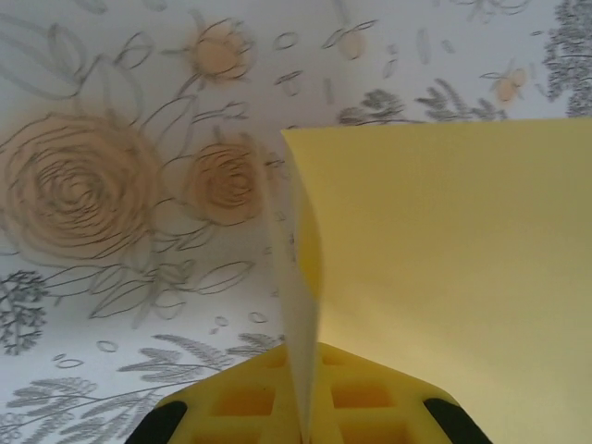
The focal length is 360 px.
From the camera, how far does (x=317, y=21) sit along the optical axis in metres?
0.12

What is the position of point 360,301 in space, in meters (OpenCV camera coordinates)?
(0.025, 0.033, 0.148)

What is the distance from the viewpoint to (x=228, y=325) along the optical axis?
0.12m

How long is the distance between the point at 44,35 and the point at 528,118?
0.662 feet

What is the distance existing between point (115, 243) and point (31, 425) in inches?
2.20

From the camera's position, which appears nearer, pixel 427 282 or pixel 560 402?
pixel 427 282

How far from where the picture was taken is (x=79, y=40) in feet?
0.29

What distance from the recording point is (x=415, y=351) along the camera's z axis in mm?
165

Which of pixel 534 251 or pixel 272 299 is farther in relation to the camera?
pixel 534 251

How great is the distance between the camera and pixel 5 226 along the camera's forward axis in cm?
9.0

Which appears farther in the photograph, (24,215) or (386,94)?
(386,94)

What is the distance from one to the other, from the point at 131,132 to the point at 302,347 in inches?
2.88

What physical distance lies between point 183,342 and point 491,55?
0.571 feet

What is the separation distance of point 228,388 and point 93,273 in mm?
58

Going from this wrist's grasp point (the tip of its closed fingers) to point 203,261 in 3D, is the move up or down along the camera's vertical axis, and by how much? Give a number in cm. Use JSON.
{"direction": "up", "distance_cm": 2.3}

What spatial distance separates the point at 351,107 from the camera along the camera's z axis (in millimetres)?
131

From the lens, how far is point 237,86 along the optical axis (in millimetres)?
110

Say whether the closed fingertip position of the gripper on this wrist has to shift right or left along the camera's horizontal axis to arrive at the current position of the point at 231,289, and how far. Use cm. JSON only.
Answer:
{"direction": "left", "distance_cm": 2.4}

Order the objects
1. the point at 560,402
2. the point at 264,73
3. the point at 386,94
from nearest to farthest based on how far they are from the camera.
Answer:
1. the point at 264,73
2. the point at 386,94
3. the point at 560,402

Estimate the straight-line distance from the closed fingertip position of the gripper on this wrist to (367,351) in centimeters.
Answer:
7.2

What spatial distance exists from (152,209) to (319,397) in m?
0.07

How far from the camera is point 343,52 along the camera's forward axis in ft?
0.41

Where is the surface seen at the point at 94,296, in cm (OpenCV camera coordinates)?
(-5.8, 2.1, 10.2)

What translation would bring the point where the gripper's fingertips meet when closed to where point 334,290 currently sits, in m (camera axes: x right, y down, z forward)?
(0.013, -0.008, 0.050)

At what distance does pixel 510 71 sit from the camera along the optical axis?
16.8 centimetres

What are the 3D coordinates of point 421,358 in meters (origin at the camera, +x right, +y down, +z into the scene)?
(0.057, 0.064, 0.167)

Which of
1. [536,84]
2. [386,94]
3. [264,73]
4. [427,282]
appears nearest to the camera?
[264,73]
